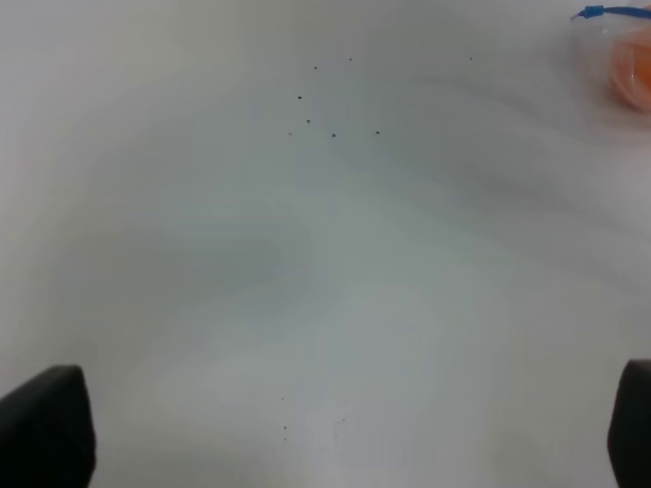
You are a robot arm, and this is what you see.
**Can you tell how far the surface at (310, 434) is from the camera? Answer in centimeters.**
36

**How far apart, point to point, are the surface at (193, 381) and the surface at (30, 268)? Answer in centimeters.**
13

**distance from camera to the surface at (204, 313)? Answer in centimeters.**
40

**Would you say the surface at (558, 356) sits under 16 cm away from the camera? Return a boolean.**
false

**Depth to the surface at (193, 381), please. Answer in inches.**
15

